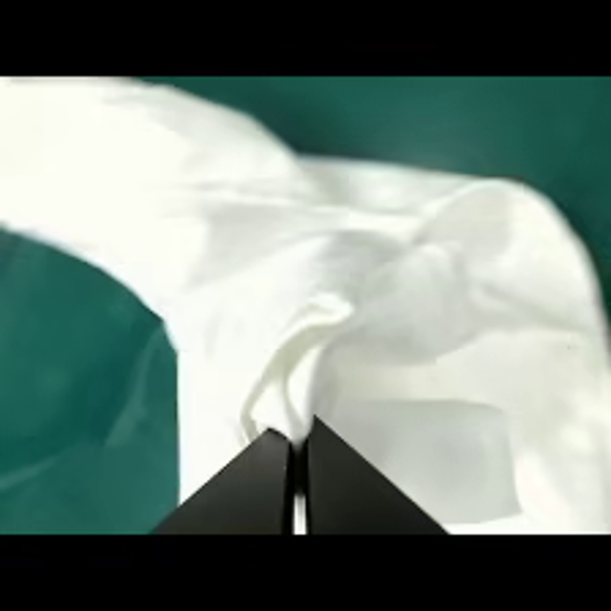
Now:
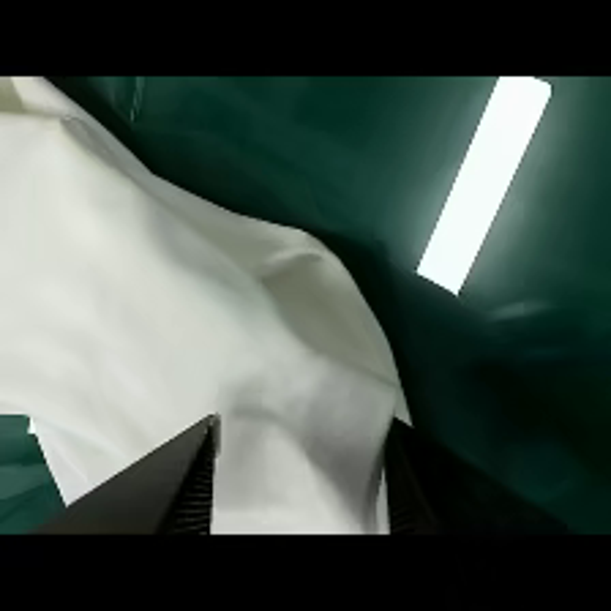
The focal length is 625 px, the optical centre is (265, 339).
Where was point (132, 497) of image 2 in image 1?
on the gripper
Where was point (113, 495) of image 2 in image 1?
on the gripper
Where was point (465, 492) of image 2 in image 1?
on the gripper
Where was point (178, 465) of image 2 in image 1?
on the gripper
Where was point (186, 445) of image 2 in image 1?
on the gripper
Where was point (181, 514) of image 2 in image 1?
on the gripper
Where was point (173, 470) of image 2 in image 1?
on the gripper
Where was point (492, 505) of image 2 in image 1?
on the gripper
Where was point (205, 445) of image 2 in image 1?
on the gripper
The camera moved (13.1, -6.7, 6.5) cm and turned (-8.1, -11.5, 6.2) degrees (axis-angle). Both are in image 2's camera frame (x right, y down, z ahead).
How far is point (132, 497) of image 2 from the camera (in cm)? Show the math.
Match in image 1: it moves with the camera, so can't triangulate
Depth ≈ 11.5 cm
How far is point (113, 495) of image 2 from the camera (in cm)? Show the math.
Match in image 1: it moves with the camera, so can't triangulate
Depth ≈ 11.6 cm
